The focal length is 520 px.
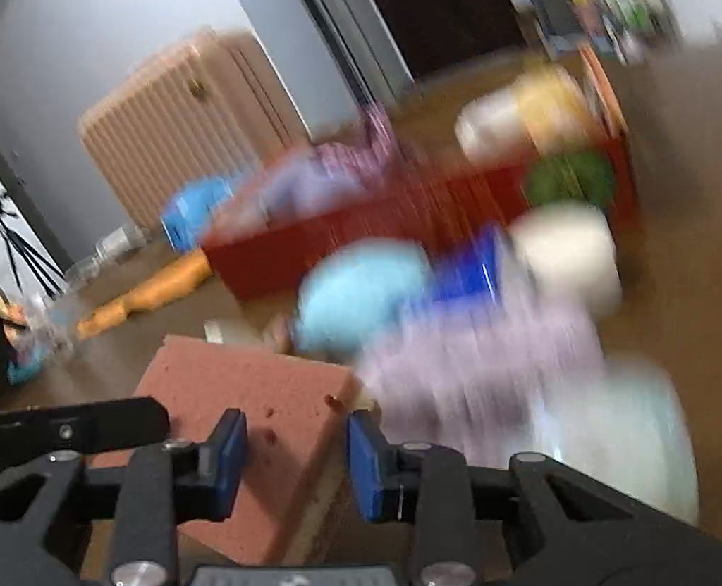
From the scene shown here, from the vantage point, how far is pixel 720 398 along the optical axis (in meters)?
0.18

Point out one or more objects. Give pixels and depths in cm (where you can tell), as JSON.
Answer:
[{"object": "sponge", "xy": [253, 390], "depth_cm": 16.8}, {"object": "pale wrapped puff", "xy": [627, 439], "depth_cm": 13.3}, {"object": "purple fluffy band", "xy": [493, 362]}]

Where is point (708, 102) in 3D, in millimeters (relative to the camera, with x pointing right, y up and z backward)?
(326, 173, -383)

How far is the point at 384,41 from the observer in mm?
4454

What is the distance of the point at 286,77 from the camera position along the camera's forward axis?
9.417 feet

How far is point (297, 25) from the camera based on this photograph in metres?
3.15

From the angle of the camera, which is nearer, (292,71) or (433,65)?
(292,71)

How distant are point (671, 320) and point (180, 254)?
60.8 cm

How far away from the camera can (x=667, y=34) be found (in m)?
1.59

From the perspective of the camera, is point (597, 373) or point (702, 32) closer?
point (597, 373)

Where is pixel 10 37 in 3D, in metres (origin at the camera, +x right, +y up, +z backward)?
(-2.594, 1.990, -2.985)

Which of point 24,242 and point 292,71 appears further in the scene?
point 292,71

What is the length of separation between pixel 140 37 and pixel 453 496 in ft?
11.38

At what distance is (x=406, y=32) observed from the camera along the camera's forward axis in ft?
14.73

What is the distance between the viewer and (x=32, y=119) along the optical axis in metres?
3.40

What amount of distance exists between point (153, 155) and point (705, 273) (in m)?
0.71

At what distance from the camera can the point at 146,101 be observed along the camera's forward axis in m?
0.66

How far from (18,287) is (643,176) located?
2928mm
